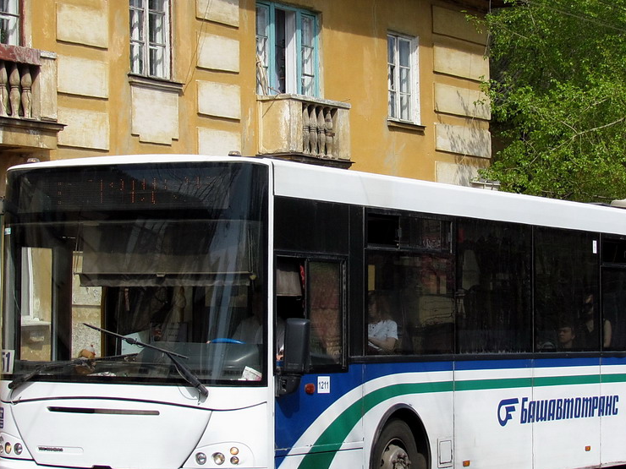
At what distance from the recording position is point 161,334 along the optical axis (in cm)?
926

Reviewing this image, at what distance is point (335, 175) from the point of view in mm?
10066

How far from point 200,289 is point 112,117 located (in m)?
9.74

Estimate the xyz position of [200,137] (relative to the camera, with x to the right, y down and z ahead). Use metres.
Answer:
(-1.69, -1.47, 19.81)

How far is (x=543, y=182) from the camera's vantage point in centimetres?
2289

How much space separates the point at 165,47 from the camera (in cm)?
1959

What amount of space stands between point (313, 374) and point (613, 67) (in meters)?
15.2

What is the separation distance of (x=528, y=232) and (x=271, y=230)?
13.0ft

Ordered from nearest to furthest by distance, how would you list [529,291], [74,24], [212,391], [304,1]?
[212,391]
[529,291]
[74,24]
[304,1]

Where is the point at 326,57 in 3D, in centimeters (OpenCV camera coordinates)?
(22, -304, 2237)

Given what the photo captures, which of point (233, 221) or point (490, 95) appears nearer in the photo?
point (233, 221)

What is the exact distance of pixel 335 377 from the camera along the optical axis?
32.4ft

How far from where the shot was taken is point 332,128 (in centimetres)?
2139

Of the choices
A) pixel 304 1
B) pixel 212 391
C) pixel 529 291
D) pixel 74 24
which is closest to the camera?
pixel 212 391

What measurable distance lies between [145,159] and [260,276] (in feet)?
4.08

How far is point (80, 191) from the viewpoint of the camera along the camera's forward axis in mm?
9610

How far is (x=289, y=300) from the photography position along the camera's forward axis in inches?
370

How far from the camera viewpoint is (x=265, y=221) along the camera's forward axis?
9217 millimetres

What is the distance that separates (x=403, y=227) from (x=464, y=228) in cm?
95

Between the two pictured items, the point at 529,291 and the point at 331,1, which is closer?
the point at 529,291

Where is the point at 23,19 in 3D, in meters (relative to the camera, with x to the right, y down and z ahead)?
(-3.83, -2.85, 17.33)

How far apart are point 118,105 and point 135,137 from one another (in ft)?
1.80
